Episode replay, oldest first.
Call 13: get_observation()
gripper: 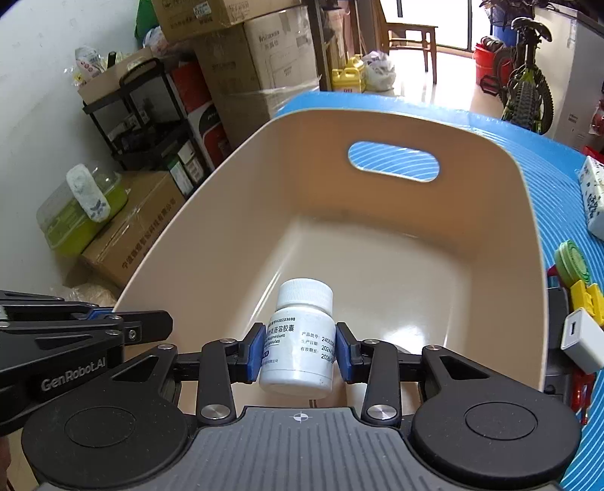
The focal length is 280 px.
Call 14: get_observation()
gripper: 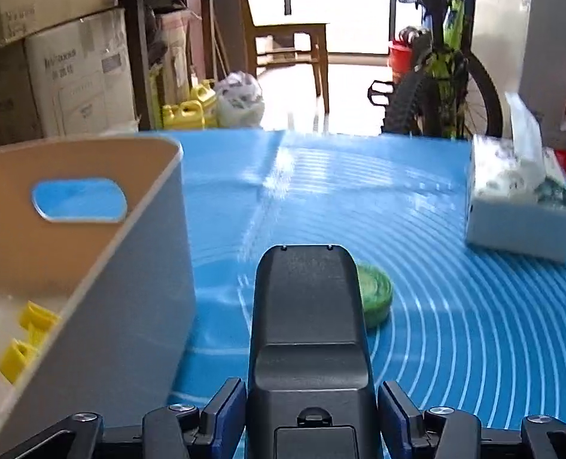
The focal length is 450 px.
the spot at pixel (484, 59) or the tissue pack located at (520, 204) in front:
the tissue pack located at (520, 204)
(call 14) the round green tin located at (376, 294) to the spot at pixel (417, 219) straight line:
13.3 cm
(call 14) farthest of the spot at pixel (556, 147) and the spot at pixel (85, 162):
the spot at pixel (556, 147)
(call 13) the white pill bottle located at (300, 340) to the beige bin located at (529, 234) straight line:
13.6 cm
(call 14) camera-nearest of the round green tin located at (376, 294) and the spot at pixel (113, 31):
the round green tin located at (376, 294)
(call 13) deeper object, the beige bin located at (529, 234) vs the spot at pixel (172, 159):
the spot at pixel (172, 159)
